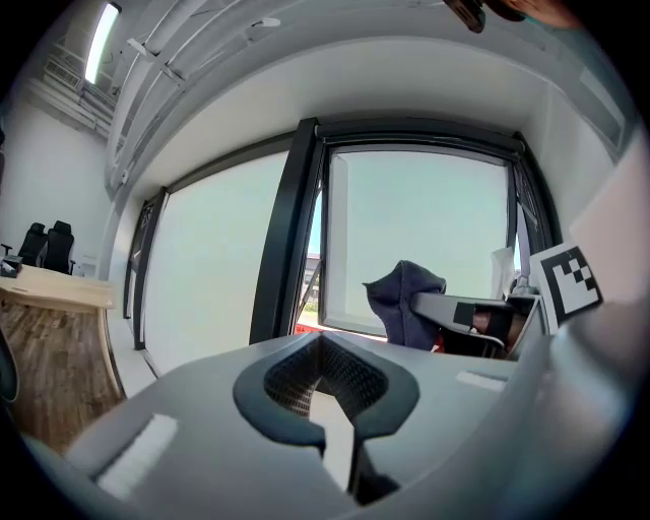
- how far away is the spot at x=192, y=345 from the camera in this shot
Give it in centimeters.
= 87.5
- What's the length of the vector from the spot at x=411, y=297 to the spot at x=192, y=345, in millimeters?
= 1468
